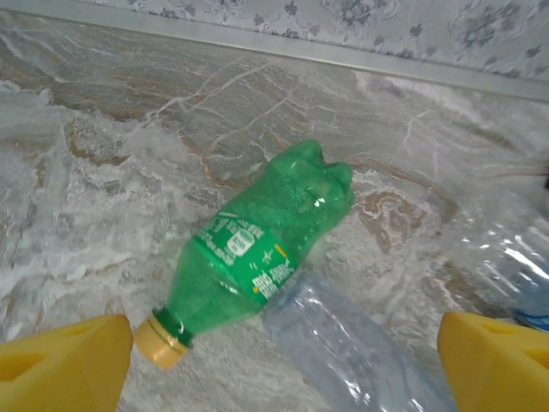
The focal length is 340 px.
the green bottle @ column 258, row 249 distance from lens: 183 mm
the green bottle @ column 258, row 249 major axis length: 152 mm
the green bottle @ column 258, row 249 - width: 57 mm
